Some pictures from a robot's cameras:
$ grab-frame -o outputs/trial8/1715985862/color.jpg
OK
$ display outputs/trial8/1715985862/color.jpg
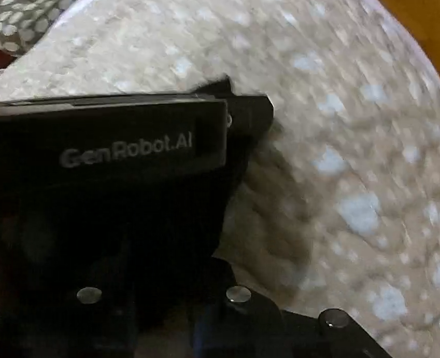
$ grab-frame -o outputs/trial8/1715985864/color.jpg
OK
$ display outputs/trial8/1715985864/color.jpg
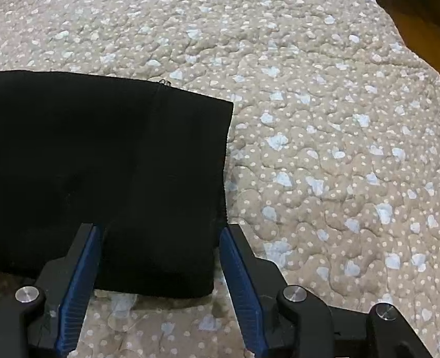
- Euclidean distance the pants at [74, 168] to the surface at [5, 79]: 4.1 in.
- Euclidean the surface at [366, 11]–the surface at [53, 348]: 22.7 in.
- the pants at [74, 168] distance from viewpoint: 6.8 in.
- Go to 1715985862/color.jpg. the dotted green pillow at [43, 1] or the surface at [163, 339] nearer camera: The surface at [163, 339].
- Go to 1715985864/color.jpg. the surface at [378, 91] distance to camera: 12.2 in.
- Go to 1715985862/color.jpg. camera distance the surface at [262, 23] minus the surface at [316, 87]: 2.1 in.
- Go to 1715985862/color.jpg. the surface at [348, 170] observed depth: 5.1 in.
